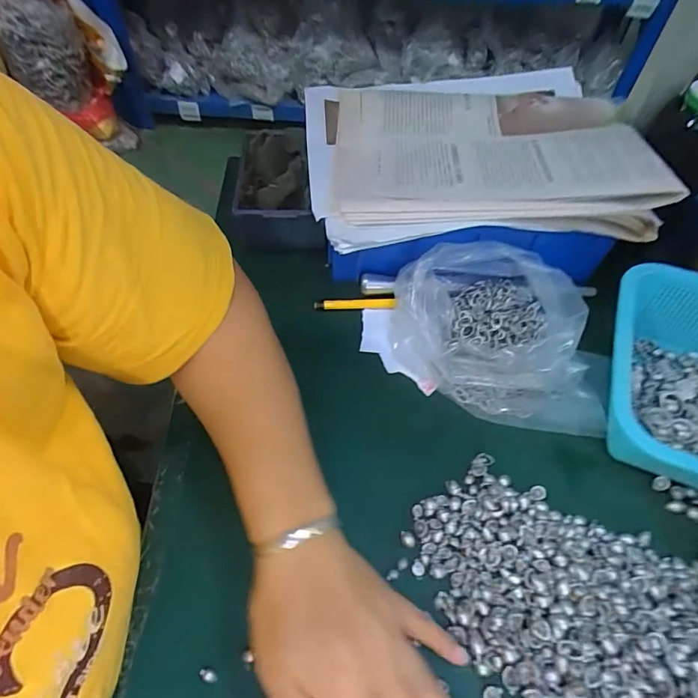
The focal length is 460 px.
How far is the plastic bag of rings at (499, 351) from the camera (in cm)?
40.0
